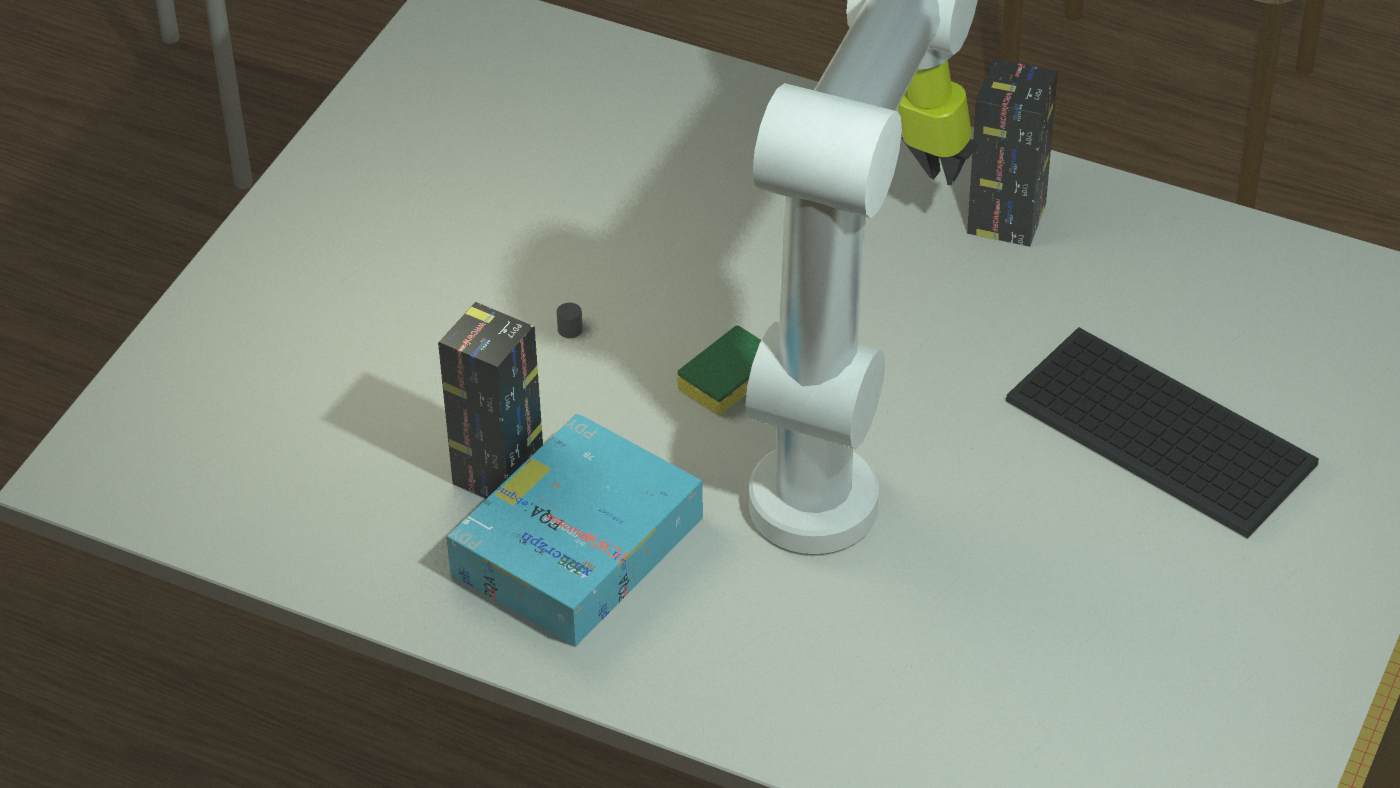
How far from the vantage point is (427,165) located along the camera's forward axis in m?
3.612

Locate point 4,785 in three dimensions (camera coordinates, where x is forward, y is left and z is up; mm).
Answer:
(4101, 896, -504)

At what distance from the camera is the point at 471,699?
4189mm

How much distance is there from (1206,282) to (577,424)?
72.5cm

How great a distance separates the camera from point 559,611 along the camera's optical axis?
10.165 ft

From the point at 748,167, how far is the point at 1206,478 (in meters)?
0.678

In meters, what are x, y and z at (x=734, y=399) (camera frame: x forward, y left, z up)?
(3.338, -0.036, -0.006)

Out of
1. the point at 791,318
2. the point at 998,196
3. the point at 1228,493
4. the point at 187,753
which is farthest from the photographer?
the point at 187,753

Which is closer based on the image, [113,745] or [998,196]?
[998,196]

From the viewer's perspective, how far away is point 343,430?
10.917 feet

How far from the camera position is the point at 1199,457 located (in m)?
3.262

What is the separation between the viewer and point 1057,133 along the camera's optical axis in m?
4.948

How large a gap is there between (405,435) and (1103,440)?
0.724m

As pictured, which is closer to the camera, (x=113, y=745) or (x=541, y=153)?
(x=541, y=153)

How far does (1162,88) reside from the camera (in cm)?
501.9

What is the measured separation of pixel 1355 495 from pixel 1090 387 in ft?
0.969

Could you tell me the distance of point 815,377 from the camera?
3.056m
